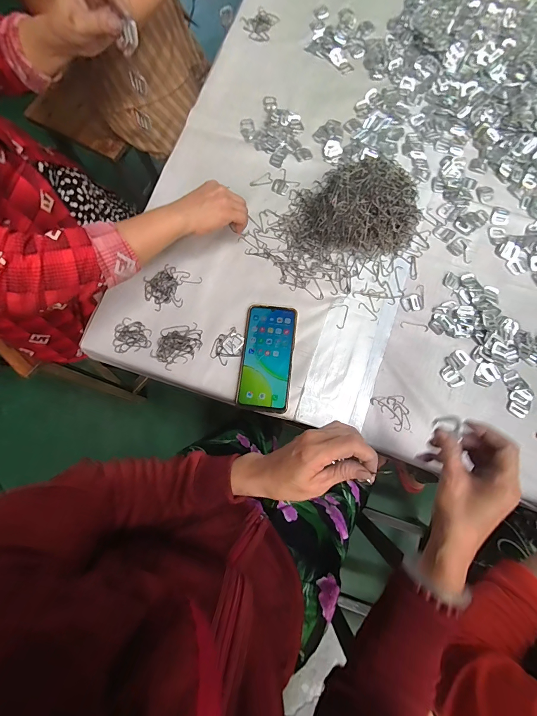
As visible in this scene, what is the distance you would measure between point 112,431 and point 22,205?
1.040 m

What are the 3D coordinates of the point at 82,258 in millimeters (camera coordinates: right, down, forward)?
(-218, -117, 368)

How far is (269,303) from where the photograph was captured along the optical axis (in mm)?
510

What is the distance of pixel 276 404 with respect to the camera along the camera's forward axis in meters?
0.468

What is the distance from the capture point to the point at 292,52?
0.647 m

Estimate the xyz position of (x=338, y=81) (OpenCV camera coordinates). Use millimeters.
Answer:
(138, -547, 621)

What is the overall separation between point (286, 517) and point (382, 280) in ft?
1.426

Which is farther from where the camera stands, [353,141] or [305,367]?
[353,141]

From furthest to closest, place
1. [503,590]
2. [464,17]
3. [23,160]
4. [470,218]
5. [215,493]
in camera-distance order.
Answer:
1. [464,17]
2. [470,218]
3. [23,160]
4. [503,590]
5. [215,493]

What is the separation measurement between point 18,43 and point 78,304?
14.96 inches

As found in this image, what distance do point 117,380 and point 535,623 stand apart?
4.082 ft

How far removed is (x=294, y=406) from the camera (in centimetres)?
47.6

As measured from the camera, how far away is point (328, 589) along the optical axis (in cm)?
47.8

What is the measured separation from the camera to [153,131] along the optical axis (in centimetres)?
78.0

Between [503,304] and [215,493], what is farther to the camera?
[503,304]

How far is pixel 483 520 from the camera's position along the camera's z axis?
291 mm

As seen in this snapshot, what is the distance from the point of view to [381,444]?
1.529ft

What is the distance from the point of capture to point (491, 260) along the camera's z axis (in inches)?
20.64

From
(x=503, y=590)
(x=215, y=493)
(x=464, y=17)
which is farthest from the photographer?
(x=464, y=17)

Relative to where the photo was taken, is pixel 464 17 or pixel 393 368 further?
pixel 464 17

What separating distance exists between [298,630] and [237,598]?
0.713ft

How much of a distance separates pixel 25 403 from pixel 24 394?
0.037 meters

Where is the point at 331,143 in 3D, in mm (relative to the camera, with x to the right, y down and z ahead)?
(117, -396, 579)
